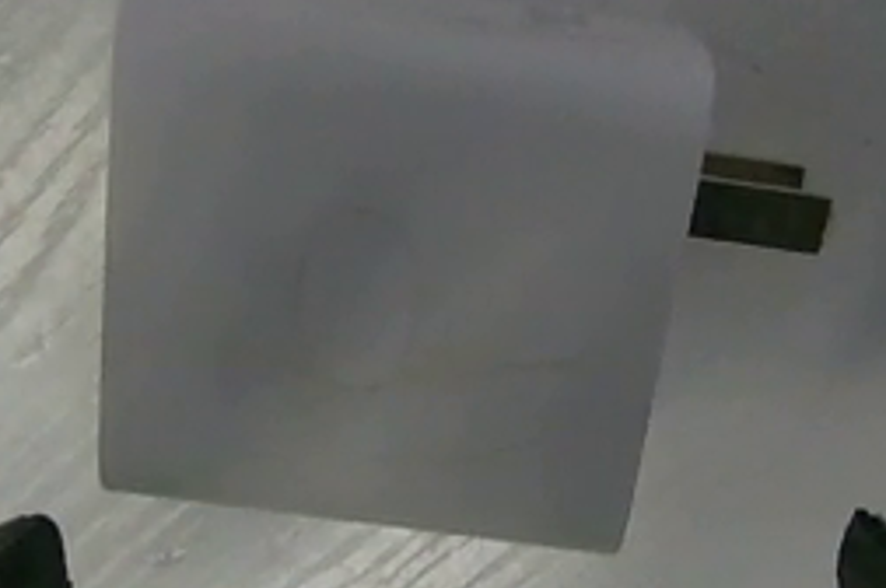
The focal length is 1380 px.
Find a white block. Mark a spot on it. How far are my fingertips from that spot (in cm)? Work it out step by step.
Where the fingertips would meet: pixel (443, 560), depth ≈ 14.9 cm
White block: pixel (400, 211), depth ≈ 13.0 cm
Ahead = object depth − fingertip depth = 13.0 − 14.9 = -1.9 cm
Right of the fingertips ≈ -0.3 cm
Down from the fingertips ≈ -3.5 cm
Distance = √(ahead² + right² + down²) = √((-1.9)² + (-0.3)² + (-3.5)²) = 4.0 cm
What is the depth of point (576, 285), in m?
0.133
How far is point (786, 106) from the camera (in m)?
0.157
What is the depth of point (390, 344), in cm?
13.5
